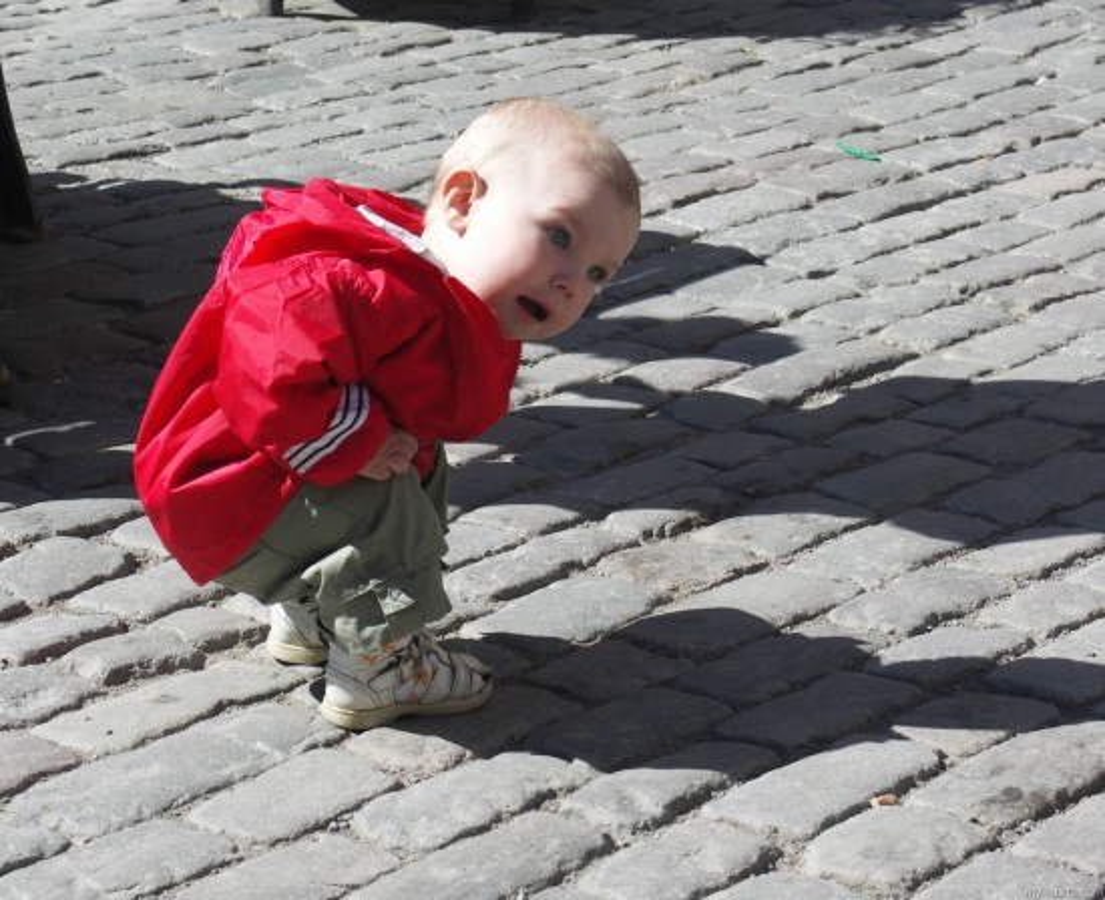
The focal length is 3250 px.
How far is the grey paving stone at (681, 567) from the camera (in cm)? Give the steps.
Edges: (599, 574), (765, 561)
Real size: about 33.5 cm
Size in pixels = sqrt((765 - 599)^2 + (574 - 561)^2) = 167 px
Distance from the camera = focal length * real size / size in pixels = 3250 * 33.5 / 167 = 651.9 cm
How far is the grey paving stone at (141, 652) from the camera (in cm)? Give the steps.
Edges: (70, 672), (191, 644)
Real size: about 22.9 cm
Size in pixels = sqrt((191 - 70)^2 + (672 - 644)^2) = 124 px
Distance from the camera = focal length * real size / size in pixels = 3250 * 22.9 / 124 = 600.2 cm
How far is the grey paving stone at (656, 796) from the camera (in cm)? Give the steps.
Edges: (582, 820), (769, 749)
Real size: about 31.8 cm
Size in pixels = sqrt((769 - 582)^2 + (820 - 749)^2) = 200 px
Distance from the camera = focal length * real size / size in pixels = 3250 * 31.8 / 200 = 516.8 cm
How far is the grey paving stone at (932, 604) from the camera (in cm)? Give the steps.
Edges: (829, 618), (1012, 584)
Real size: about 35.8 cm
Size in pixels = sqrt((1012 - 829)^2 + (618 - 584)^2) = 186 px
Distance from the camera = focal length * real size / size in pixels = 3250 * 35.8 / 186 = 625.5 cm
